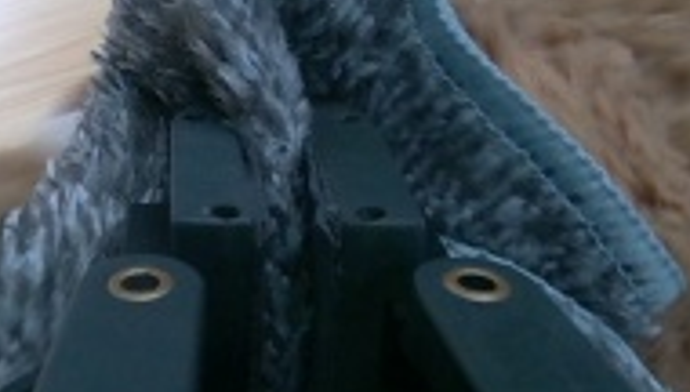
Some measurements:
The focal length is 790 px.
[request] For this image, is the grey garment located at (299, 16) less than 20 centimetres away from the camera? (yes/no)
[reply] yes
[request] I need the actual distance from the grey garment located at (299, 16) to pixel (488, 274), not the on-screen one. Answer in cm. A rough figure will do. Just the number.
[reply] 6
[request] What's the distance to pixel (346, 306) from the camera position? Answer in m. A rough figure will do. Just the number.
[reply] 0.09
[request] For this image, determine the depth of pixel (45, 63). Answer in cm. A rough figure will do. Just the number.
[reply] 29
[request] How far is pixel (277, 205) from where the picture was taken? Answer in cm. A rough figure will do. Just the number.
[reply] 10
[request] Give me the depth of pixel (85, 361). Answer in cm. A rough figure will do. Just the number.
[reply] 6
